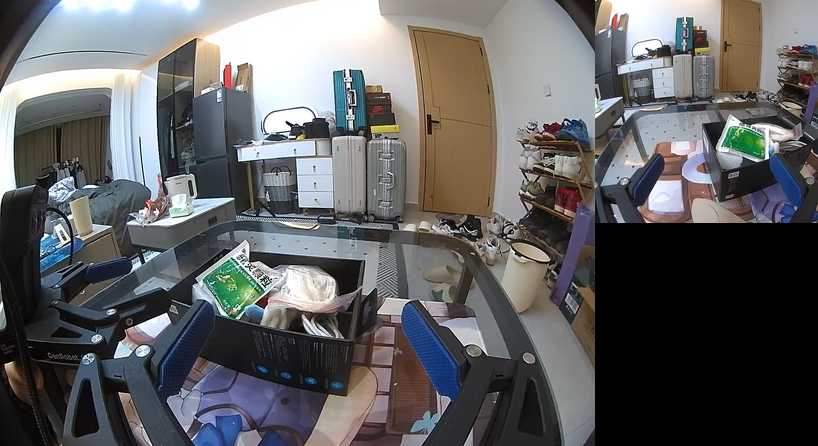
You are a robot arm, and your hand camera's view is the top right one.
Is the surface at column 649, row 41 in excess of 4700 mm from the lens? no
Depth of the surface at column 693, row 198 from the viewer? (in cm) 15.7 cm
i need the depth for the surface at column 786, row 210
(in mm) 114 mm
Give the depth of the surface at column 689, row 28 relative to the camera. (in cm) 166.8 cm
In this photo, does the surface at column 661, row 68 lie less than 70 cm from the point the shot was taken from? no
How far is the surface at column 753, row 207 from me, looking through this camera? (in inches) 5.3 in
